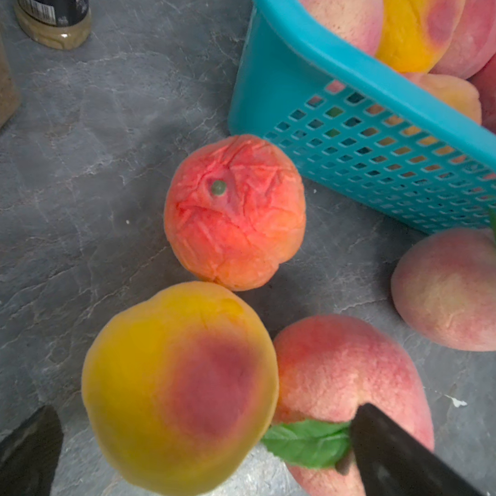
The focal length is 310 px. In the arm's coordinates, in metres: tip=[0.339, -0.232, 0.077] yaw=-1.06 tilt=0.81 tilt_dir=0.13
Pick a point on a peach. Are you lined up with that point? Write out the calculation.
Peach: pixel (179, 367)
Going straight down, the gripper lands at: (204, 416)
Offset right in the image ≈ -0.008 m
Offset up in the image ≈ 0.014 m
Image right, in the arm's axes = (cos(yaw), sin(yaw)) = (cos(-1.06), sin(-1.06)) = (0.489, -0.872)
Image up, in the arm's axes = (-sin(yaw), cos(yaw)) = (0.872, 0.489)
Move = offset right × image right + offset up × image up = -0.008 × (0.489, -0.872) + 0.014 × (0.872, 0.489) = (0.008, 0.014) m
Target = tip + move = (0.339, -0.232) + (0.008, 0.014) = (0.347, -0.218) m
Length of the move = √(0.008² + 0.014²) = 0.016 m
Lined up (within 0.02 m)? 0.016 < 0.02, so yes
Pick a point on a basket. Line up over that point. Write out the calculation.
Basket: pixel (435, 176)
Going straight down, the gripper lands at: (204, 416)
Offset right in the image ≈ 0.131 m
Offset up in the image ≈ 0.099 m
Image right, in the arm's axes = (cos(yaw), sin(yaw)) = (cos(-1.06), sin(-1.06)) = (0.489, -0.872)
Image up, in the arm's axes = (-sin(yaw), cos(yaw)) = (0.872, 0.489)
Move = offset right × image right + offset up × image up = 0.131 × (0.489, -0.872) + 0.099 × (0.872, 0.489) = (0.150, -0.066) m
Target = tip + move = (0.339, -0.232) + (0.150, -0.066) = (0.489, -0.298) m
Length of the move = √(0.150² + (-0.066)²) = 0.164 m
Already lined up (within 0.02 m)? 0.164 ≥ 0.02, so no
